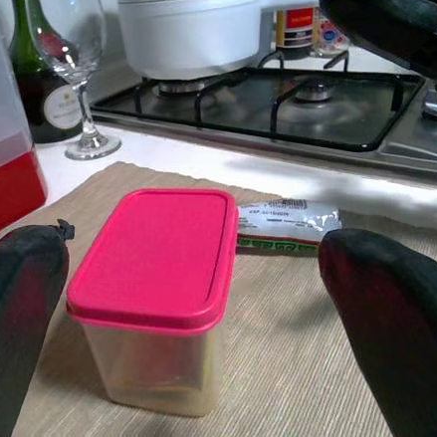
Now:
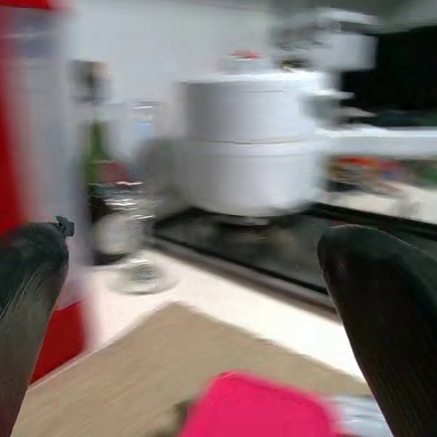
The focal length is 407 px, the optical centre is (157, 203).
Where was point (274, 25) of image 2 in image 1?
out of view
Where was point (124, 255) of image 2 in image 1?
[71, 127]
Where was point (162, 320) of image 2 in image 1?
[108, 176]
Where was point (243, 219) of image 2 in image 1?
[187, 85]
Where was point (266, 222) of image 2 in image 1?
[208, 84]
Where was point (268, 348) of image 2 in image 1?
[202, 185]
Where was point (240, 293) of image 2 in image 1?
[182, 147]
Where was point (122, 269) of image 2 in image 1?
[68, 143]
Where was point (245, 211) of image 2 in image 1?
[185, 73]
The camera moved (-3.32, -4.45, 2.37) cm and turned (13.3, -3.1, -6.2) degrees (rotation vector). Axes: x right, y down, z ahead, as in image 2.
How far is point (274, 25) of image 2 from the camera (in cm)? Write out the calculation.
Same point in image 1: out of view, so can't triangulate
Estimated depth: about 84.4 cm
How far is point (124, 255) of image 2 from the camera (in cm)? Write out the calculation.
Same point in image 1: (71, 127)
Lens distortion: small
With the camera's turn undone = (71, 127) rotated by (-13.3, 3.1, 6.2) degrees = (99, 215)
Disparity in y = 215 - 255 = -40 px
Pixels from centre = 215 - 203 = 12 px
Depth = (focal length * move down - pixels from centre * move ahead) / disparity = (407 * (-4.45) - 12 * 2.37) / (-40) = (-1811.15 - 28.44) / (-40) = -1839.59 / (-40) = 46.0 cm
